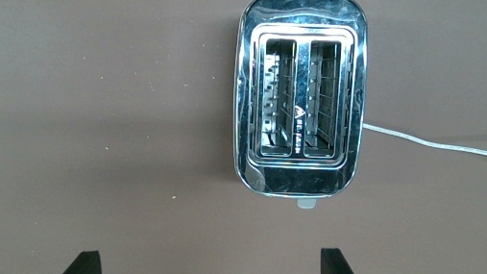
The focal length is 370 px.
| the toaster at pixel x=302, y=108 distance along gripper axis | 27.9 centimetres |
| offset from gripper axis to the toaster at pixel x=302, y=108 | 9.1 centimetres to the right / 4.2 centimetres up |
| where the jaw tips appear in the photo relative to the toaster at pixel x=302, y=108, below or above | below |
